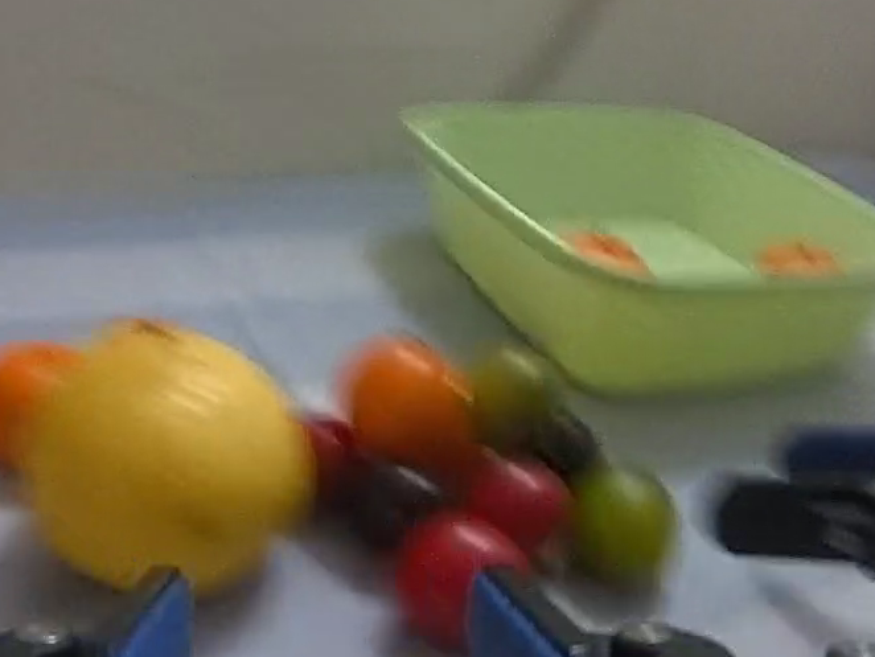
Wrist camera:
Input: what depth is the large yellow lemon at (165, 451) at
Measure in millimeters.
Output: It's roughly 203 mm from the lens.
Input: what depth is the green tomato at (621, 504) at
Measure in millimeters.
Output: It's roughly 242 mm from the lens.
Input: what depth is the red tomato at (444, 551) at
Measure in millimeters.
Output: It's roughly 219 mm from the lens.
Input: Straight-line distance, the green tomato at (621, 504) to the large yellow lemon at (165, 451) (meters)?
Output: Estimated: 0.116 m.
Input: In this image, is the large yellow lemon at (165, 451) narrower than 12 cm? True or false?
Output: true
